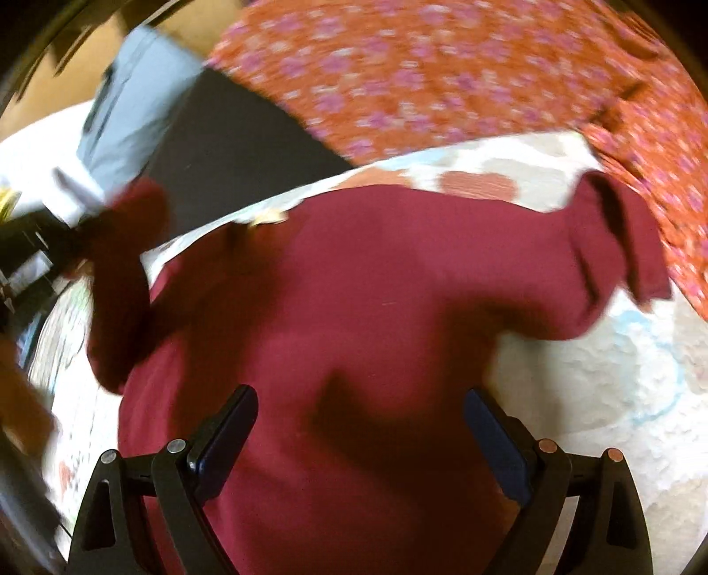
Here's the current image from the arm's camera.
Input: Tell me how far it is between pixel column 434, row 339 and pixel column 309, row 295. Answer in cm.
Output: The direct distance between pixel column 434, row 339 and pixel column 309, row 295 works out to 10.3 centimetres.
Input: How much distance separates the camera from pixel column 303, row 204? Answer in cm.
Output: The range from the camera to pixel column 303, row 204 is 28.6 centimetres.
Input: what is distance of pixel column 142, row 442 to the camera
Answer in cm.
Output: Measured from the camera, pixel column 142, row 442 is 17.6 centimetres away.
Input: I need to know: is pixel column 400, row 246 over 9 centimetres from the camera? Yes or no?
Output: Yes
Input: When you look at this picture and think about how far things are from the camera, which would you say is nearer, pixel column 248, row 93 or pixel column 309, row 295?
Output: Between pixel column 309, row 295 and pixel column 248, row 93, the nearer to the camera turns out to be pixel column 309, row 295.
